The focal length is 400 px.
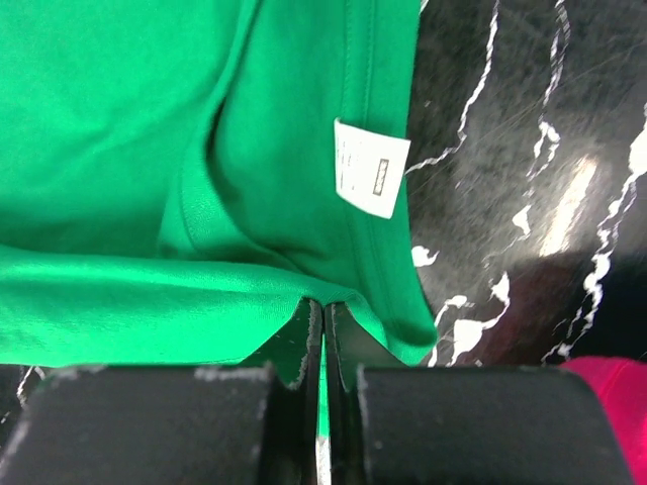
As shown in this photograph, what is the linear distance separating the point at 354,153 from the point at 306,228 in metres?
0.041

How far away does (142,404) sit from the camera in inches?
1.27

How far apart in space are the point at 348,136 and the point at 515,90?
65 millimetres

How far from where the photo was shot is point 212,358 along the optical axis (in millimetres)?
185

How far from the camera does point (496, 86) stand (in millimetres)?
149

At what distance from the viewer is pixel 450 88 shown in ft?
0.497

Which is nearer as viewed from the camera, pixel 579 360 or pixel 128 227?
pixel 579 360

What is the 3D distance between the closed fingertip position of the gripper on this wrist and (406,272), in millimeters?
48

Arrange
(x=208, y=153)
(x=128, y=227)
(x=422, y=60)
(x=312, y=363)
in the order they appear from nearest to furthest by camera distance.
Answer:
(x=312, y=363)
(x=422, y=60)
(x=208, y=153)
(x=128, y=227)

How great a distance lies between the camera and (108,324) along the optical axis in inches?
7.17

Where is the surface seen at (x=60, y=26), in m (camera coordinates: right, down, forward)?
(-0.106, -0.088, 0.156)

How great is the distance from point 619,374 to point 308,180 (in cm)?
14.2

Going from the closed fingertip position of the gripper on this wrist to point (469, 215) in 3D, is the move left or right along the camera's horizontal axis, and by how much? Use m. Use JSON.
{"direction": "right", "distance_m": 0.063}

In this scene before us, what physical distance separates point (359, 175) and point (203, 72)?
0.076 m

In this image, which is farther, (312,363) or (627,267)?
(627,267)

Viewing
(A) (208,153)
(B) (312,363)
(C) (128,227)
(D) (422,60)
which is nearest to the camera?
(B) (312,363)

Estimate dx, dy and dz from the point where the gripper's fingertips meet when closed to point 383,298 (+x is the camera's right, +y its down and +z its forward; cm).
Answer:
(2.7, 0.4, 3.0)

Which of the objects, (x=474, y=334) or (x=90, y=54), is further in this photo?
(x=474, y=334)

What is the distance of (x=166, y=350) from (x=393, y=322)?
0.350 ft

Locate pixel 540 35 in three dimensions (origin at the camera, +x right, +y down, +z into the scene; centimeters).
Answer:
(7.6, -7.6, 14.0)

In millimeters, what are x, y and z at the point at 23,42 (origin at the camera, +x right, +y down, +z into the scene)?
(-123, -83, 159)

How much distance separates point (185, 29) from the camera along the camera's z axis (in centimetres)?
15.3

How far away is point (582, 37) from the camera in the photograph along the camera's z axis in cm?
13.8

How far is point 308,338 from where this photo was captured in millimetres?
96

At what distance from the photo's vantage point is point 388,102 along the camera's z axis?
0.154 meters

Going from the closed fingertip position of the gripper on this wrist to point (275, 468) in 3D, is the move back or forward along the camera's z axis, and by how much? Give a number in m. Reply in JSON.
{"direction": "back", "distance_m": 0.105}

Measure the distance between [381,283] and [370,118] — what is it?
7.1 centimetres
